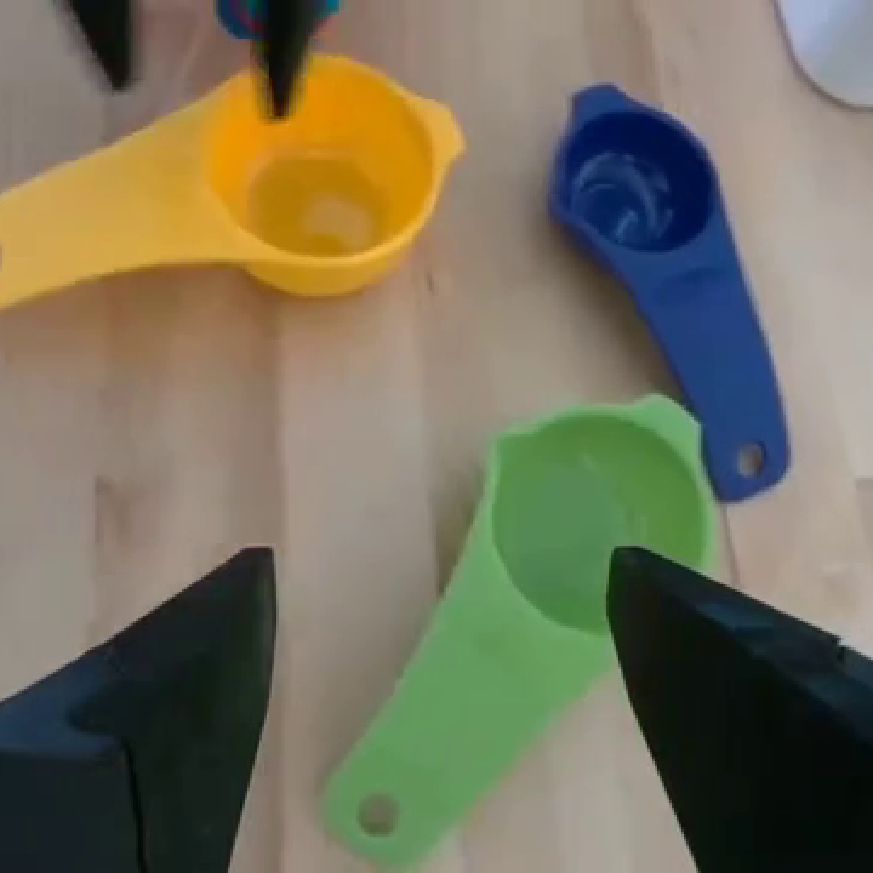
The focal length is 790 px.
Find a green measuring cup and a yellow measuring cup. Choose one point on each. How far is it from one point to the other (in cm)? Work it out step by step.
Green measuring cup: at (597, 486), depth ~ 22.2 cm
Yellow measuring cup: at (297, 197), depth ~ 24.4 cm
Gap in the image plane ~ 12.4 cm
Depth gap = 24.4 - 22.2 = 2.2 cm
Distance = sqrt(gap in the image plane**2 + depth gap**2) = sqrt(12.4**2 + 2.2**2) = 12.6 cm
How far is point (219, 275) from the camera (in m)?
0.237
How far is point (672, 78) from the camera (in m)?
0.287
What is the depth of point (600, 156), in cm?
25.6
